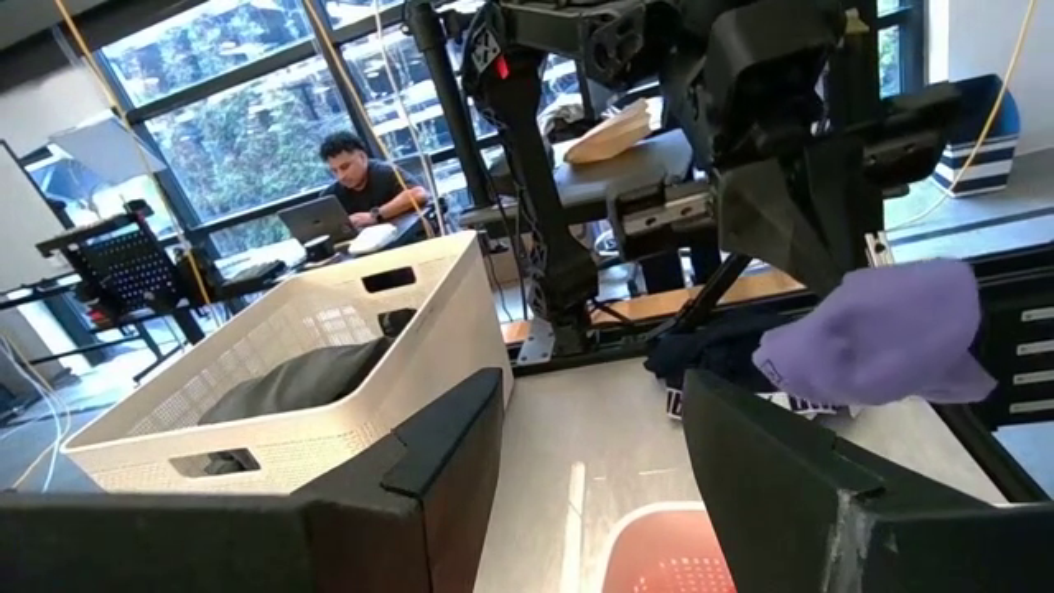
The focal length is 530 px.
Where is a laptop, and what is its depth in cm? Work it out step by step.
Position in the image: (317, 219)
Opposite edges: (292, 234), (348, 214)
Apparent span = √((348 − 292)² + (234 − 214)²) = 59 px
True span ≈ 26.9 cm
Depth = focal length × true span / apparent span = 530 × 26.9 / 59 = 241.6 cm
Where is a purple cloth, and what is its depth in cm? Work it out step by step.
Position in the image: (876, 351)
Opposite edges: (872, 268), (875, 403)
Apparent span = √((875 − 872)² + (403 − 268)²) = 135 px
True span ≈ 5.5 cm
Depth = focal length × true span / apparent span = 530 × 5.5 / 135 = 21.6 cm
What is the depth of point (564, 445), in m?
0.61
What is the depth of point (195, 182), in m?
3.59
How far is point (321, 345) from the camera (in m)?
0.76
